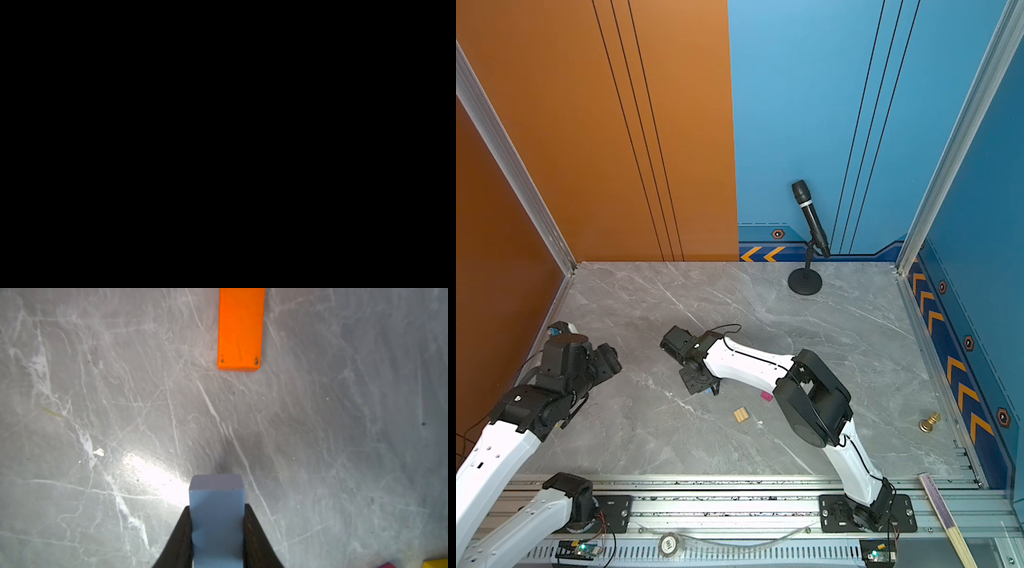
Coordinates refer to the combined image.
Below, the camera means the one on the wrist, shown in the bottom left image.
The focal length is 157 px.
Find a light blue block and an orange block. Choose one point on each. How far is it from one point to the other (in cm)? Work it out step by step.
Light blue block: pixel (216, 518), depth: about 8.3 cm
Orange block: pixel (239, 329), depth: about 10.2 cm
Difference across the image: about 10.5 cm
Depth difference = 10.2 - 8.3 = 1.9 cm
Total distance = sqrt(difference across the image^2 + depth difference^2) = sqrt(10.5^2 + 1.9^2) = 10.7 cm
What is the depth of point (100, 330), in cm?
11.0
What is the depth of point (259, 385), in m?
0.120
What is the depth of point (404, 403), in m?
0.130
